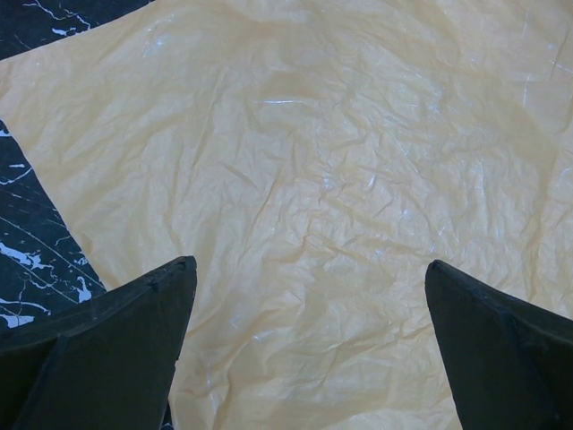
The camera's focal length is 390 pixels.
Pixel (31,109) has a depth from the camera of 13 inches.
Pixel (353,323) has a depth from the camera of 13 inches.
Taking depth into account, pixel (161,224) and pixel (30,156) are 5 inches apart.
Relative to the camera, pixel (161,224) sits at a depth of 13 inches.
